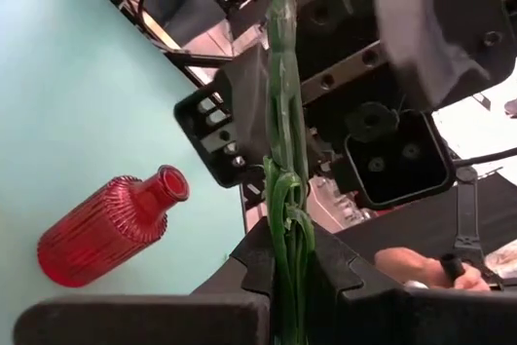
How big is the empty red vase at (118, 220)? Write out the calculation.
Actual size ≈ 13.1 cm
Opposite edges: (43, 271), (184, 177)
Apparent size = √((184 - 43)² + (271 - 177)²) = 169 px
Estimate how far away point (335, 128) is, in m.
0.179
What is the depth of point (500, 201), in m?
1.953
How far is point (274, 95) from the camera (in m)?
0.095
